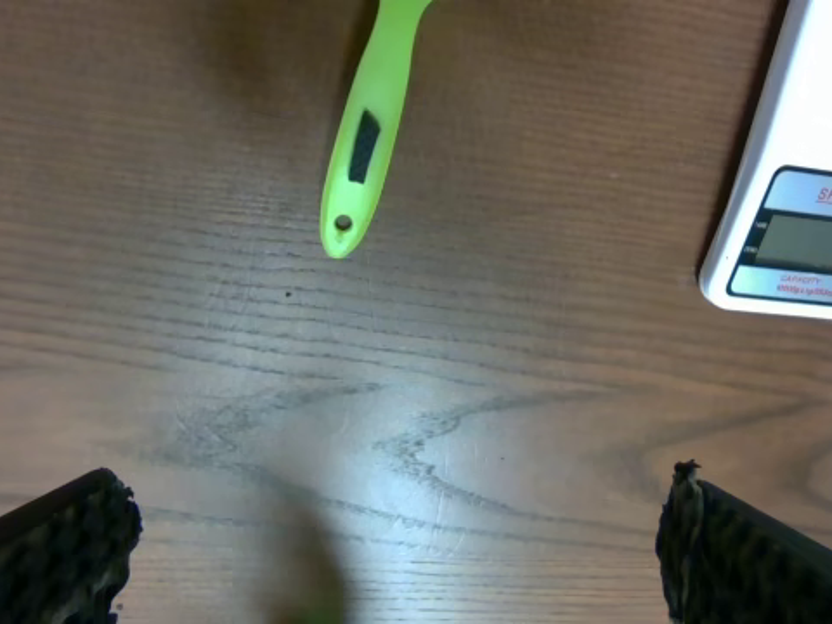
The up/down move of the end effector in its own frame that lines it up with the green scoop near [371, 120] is 2 in up.
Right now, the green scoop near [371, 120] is 6 in from the gripper tips.
